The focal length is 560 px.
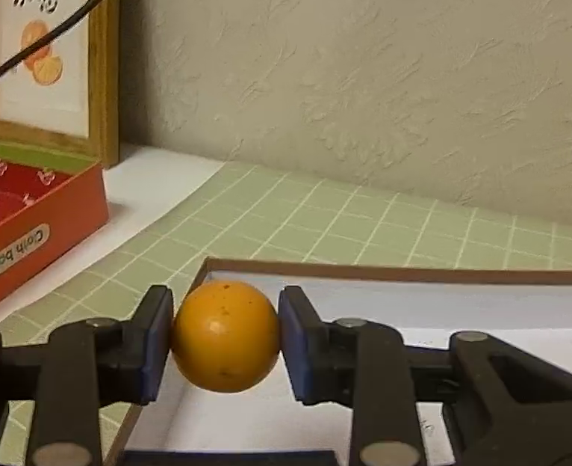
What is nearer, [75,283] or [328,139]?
[75,283]

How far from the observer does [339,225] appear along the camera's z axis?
47.3cm

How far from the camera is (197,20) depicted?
0.57 meters

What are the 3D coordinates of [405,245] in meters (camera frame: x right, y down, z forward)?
(0.097, 0.011, 0.446)

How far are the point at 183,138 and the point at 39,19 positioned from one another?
0.23 metres

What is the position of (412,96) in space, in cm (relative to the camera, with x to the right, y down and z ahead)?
(12.2, -12.6, 50.8)

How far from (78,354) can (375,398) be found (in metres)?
0.05

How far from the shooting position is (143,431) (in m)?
0.25

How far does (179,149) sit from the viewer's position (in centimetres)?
65.8

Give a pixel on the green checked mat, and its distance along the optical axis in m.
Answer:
[391,221], 0.478 m

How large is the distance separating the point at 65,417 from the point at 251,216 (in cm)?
41.9

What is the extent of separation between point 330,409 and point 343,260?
0.503 feet

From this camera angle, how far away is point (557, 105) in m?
0.45

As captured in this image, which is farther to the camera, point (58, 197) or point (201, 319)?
point (58, 197)

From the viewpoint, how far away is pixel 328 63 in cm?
52.9

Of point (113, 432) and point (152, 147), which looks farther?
point (152, 147)

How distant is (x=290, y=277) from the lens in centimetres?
35.1

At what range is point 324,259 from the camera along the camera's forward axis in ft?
1.43

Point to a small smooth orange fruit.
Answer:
[227, 336]
